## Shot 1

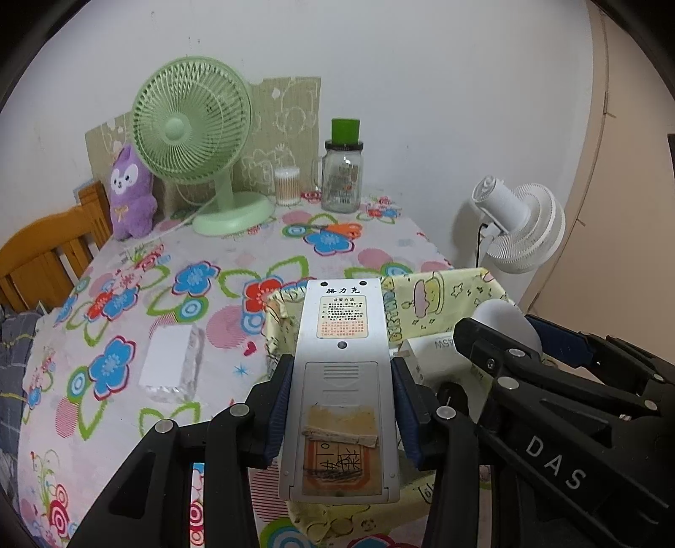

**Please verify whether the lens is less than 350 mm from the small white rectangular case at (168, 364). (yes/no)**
yes

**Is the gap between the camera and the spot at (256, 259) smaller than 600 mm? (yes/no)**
yes

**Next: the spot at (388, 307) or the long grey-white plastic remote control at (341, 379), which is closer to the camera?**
long grey-white plastic remote control at (341, 379)

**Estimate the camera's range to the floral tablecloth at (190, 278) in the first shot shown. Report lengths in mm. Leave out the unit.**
338

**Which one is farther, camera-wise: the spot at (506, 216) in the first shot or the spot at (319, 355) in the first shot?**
spot at (506, 216) in the first shot

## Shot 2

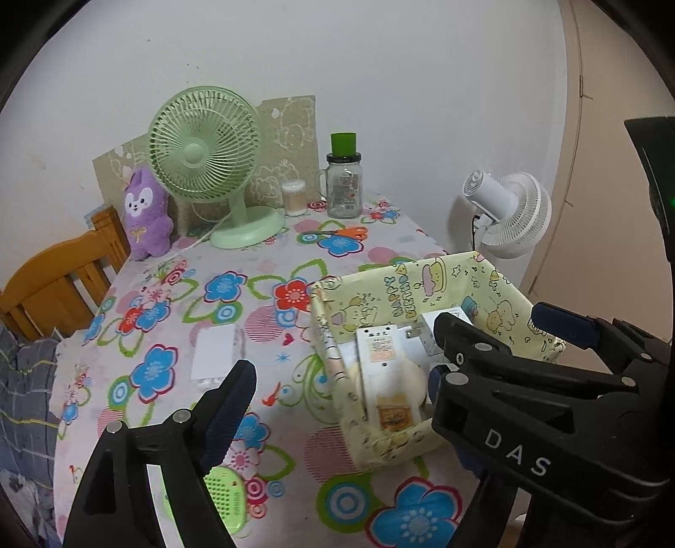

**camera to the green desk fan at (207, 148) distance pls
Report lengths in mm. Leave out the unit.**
314

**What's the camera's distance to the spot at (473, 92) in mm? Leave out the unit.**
531

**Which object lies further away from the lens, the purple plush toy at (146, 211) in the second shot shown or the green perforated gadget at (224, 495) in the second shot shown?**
purple plush toy

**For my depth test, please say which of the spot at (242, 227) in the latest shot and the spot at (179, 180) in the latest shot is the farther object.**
spot at (242, 227) in the latest shot

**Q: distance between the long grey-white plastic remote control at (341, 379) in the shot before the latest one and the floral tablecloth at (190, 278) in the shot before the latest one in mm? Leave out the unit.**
329

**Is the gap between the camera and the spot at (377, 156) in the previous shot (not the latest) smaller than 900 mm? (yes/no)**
yes

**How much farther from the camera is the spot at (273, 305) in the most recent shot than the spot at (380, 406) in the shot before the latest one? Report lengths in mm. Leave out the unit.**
262

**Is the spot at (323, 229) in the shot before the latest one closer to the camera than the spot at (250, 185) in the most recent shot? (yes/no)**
yes

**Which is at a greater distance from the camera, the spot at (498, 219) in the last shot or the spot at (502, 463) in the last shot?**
spot at (498, 219) in the last shot

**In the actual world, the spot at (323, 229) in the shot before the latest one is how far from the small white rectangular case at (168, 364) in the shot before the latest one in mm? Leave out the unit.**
330

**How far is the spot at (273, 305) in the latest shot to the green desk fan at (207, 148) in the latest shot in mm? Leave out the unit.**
267

